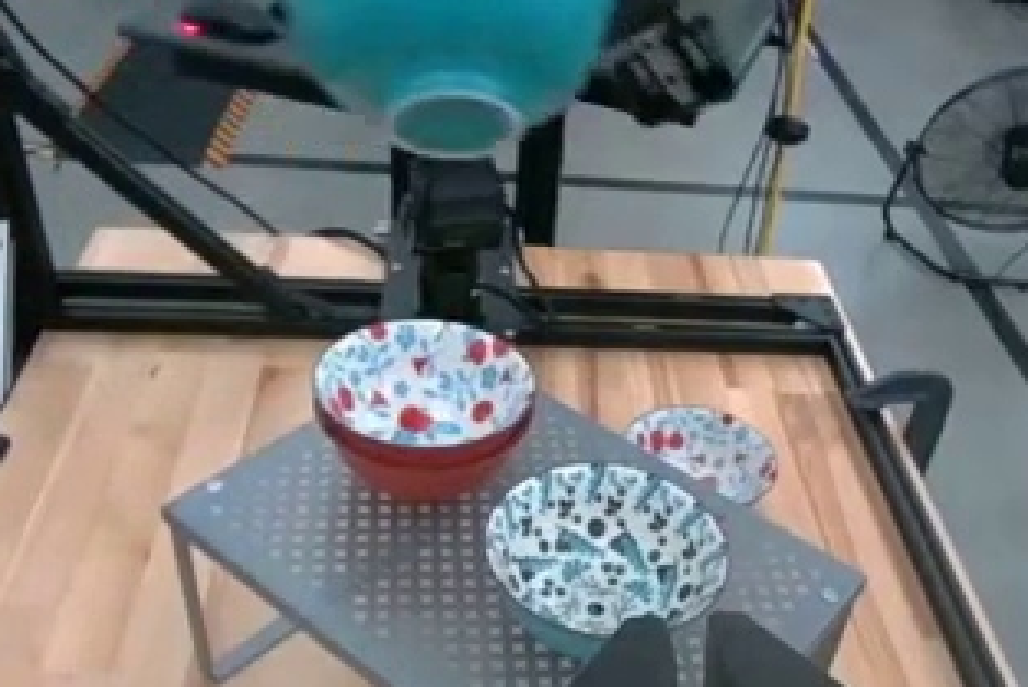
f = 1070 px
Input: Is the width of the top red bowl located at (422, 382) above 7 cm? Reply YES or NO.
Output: YES
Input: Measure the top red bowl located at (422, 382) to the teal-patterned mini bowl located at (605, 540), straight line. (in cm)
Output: 16.0 cm
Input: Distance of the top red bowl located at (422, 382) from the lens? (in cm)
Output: 58.9 cm
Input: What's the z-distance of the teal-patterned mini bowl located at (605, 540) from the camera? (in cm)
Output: 49.4 cm
